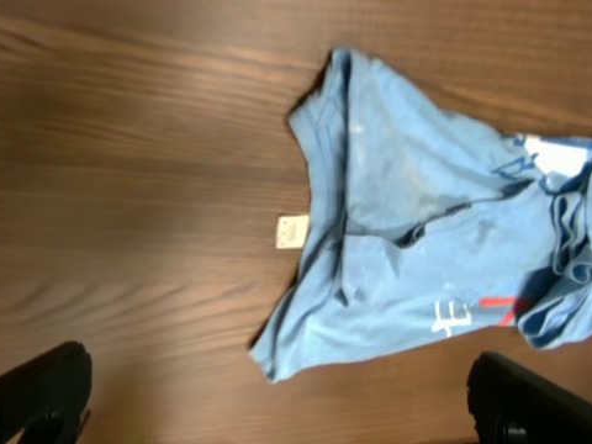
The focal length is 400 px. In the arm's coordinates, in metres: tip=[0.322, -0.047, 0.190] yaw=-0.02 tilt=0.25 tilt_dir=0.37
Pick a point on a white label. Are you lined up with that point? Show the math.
White label: at (294, 223)
Going straight down, the gripper lands at: (215, 173)
Gap right in the image ≈ 0.056 m
Gap up in the image ≈ -0.041 m
Image right, in the arm's axes = (cos(yaw), sin(yaw)) = (cos(-0.02), sin(-0.02)) = (1.000, -0.020)
Image up, in the arm's axes = (-sin(yaw), cos(yaw)) = (0.020, 1.000)
Move = gap right · image right + gap up · image up = 0.056 · (1.000, -0.020) + (-0.041) · (0.020, 1.000) = (0.055, -0.042) m
Goal = tip + move = (0.322, -0.047) + (0.055, -0.042) = (0.377, -0.089) m
Distance to move = √(0.055² + (-0.042)²) = 0.069 m
Lined up (within 0.02 m)? 0.069 ≥ 0.02, so no
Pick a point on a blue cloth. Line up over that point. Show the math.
Blue cloth: at (463, 242)
Going straight down, the gripper lands at: (215, 173)
Gap right in the image ≈ 0.185 m
Gap up in the image ≈ -0.057 m
Image right, in the arm's axes = (cos(yaw), sin(yaw)) = (cos(-0.02), sin(-0.02)) = (1.000, -0.020)
Image up, in the arm's axes = (-sin(yaw), cos(yaw)) = (0.020, 1.000)
Move = gap right · image right + gap up · image up = 0.185 · (1.000, -0.020) + (-0.057) · (0.020, 1.000) = (0.184, -0.061) m
Goal = tip + move = (0.322, -0.047) + (0.184, -0.061) = (0.506, -0.108) m
Distance to move = √(0.184² + (-0.061)²) = 0.194 m
Lined up before moving (within 0.02 m)? 0.194 ≥ 0.02, so no
